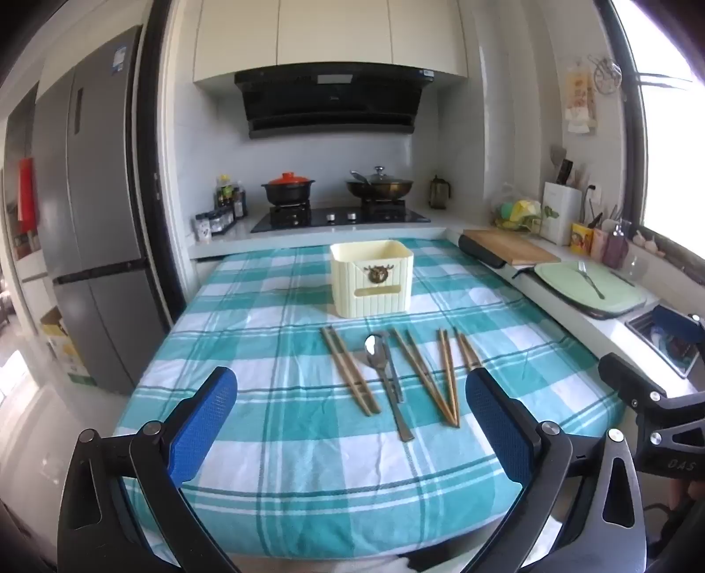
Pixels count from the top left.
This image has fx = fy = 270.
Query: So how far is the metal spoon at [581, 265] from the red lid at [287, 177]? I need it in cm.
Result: 118 cm
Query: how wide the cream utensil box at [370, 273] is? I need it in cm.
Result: 16 cm
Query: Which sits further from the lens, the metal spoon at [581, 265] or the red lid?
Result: the red lid
